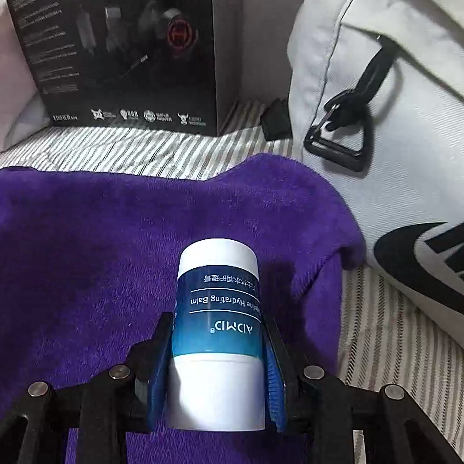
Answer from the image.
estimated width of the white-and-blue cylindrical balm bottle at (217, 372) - 3.3 centimeters
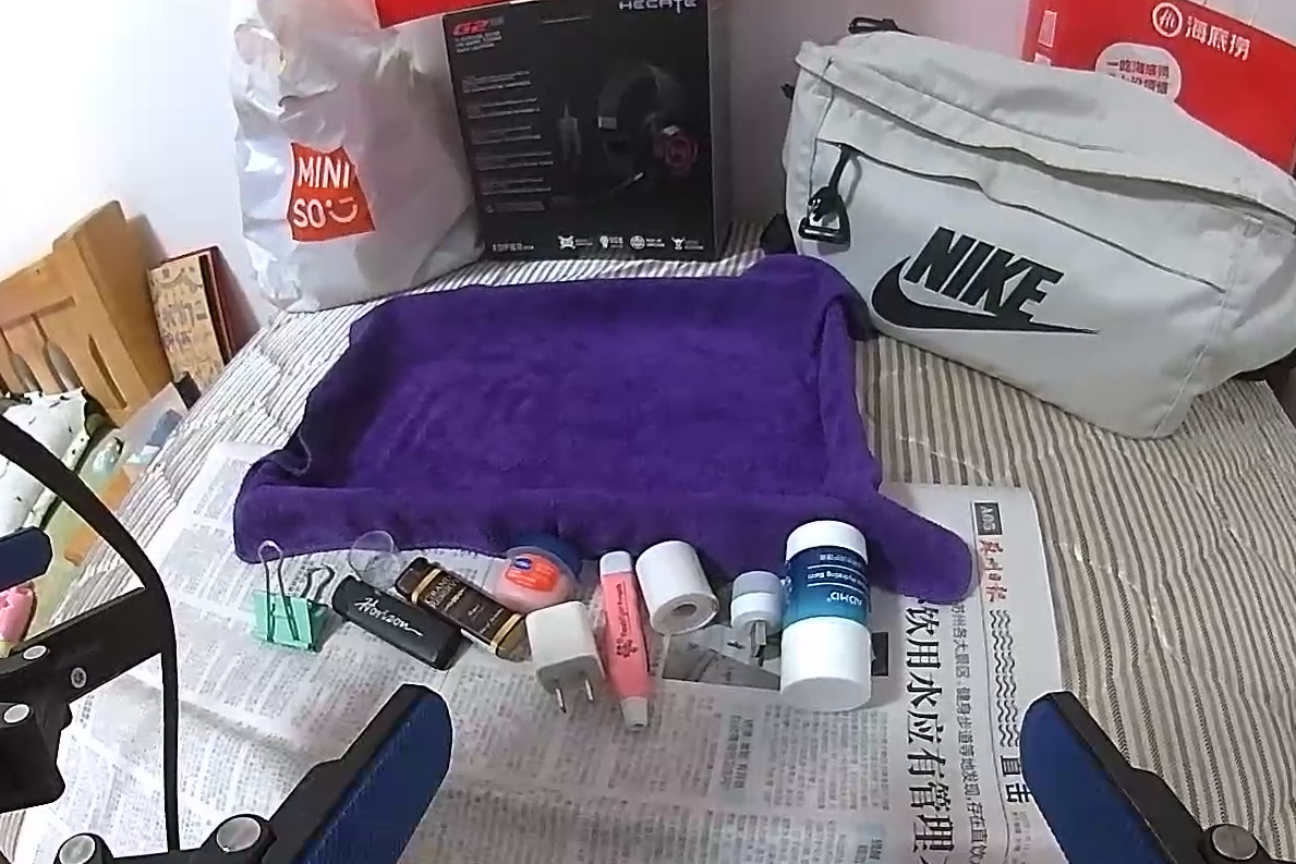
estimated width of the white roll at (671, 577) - 2.8 centimeters
